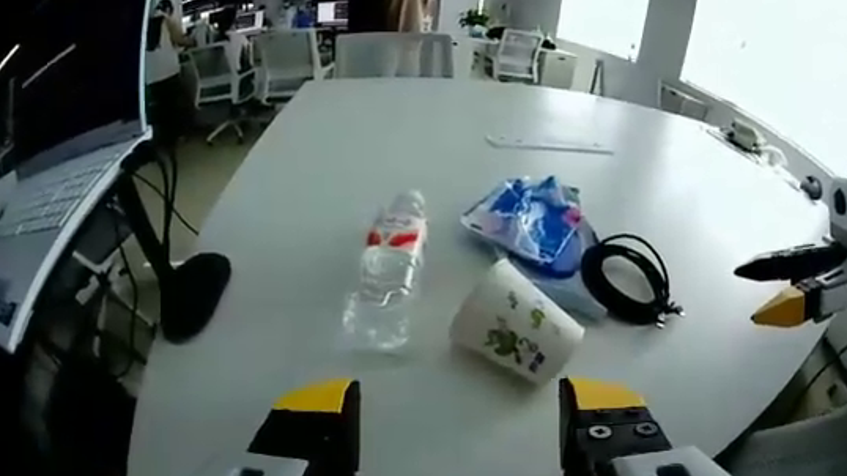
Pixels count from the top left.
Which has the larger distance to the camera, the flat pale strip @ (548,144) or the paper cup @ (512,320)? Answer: The flat pale strip
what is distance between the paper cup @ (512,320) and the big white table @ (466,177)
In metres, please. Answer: ~0.299 m
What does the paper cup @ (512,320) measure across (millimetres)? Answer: ~58 mm
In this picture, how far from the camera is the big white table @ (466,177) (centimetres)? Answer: ~47.6 cm
